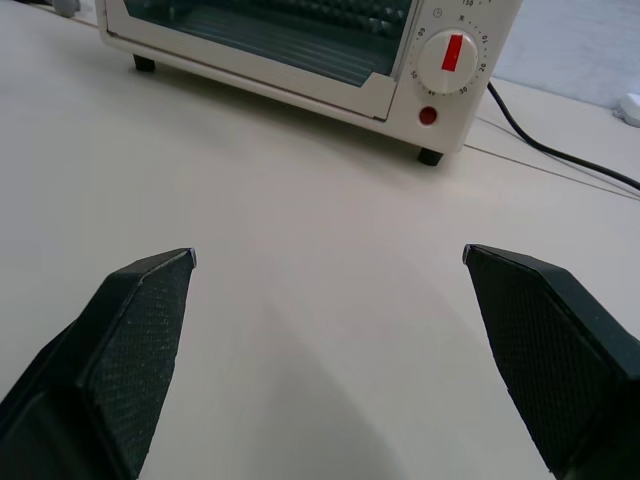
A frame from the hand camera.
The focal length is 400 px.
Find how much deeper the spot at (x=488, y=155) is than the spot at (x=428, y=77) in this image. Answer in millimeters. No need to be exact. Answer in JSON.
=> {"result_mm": 86}
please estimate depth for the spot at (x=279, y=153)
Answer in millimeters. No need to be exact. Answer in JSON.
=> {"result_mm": 284}
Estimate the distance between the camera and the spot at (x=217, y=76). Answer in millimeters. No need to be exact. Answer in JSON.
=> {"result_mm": 314}
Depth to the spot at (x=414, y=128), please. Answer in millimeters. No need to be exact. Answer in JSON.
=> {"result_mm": 281}
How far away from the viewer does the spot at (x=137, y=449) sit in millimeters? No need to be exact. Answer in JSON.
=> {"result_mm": 68}
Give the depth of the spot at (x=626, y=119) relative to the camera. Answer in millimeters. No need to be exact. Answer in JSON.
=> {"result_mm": 489}
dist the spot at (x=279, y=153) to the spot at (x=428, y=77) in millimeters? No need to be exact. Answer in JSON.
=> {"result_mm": 112}
